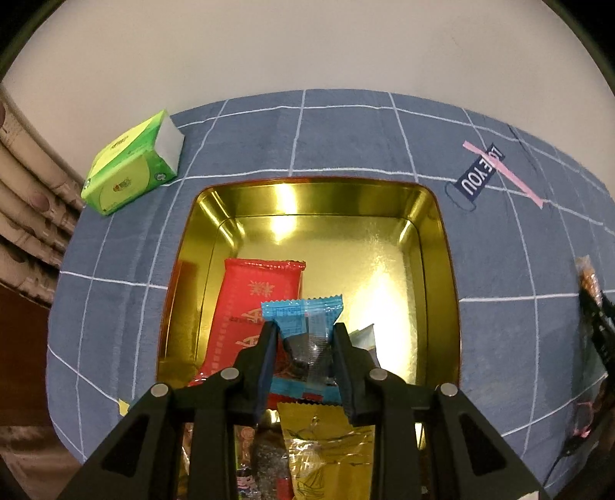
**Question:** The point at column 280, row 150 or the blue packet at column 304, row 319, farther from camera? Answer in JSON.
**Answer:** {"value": "point at column 280, row 150"}

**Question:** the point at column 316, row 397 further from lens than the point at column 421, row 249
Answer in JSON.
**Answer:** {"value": false}

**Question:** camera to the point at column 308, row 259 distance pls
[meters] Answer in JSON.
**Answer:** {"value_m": 0.183}

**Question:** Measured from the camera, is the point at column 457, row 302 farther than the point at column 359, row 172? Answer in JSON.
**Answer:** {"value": false}

